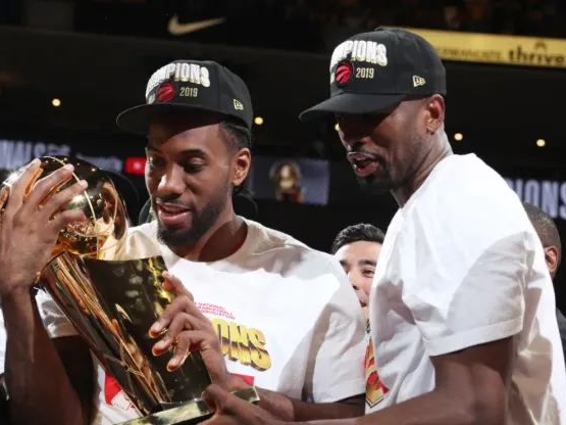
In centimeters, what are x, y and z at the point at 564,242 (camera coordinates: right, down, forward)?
(72, 8, 220)

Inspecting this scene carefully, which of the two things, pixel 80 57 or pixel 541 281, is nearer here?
pixel 541 281

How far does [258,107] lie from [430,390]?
3.93 feet

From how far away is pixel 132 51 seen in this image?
235 centimetres

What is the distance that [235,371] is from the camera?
1.53m

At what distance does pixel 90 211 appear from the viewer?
138cm

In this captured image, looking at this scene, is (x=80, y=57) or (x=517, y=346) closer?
(x=517, y=346)

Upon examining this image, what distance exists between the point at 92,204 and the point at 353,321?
0.54 metres

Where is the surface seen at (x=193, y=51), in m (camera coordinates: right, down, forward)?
(-0.24, -0.42, 2.25)

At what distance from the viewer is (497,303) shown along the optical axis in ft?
3.98

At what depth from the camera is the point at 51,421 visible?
1472 millimetres

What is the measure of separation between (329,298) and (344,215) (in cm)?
90

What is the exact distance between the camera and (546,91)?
7.86 feet

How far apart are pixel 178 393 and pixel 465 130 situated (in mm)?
1337

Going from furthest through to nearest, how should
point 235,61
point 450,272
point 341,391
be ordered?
point 235,61
point 341,391
point 450,272

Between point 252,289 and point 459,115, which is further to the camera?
point 459,115

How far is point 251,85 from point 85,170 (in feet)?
3.38

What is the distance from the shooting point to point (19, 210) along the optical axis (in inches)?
52.3

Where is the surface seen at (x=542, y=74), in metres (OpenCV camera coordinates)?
(0.73, -0.39, 2.42)

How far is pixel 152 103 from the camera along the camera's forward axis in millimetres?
1589

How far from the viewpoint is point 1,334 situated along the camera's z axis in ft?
6.17

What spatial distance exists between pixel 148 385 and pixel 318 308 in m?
0.37

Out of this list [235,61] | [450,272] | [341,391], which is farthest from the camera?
[235,61]
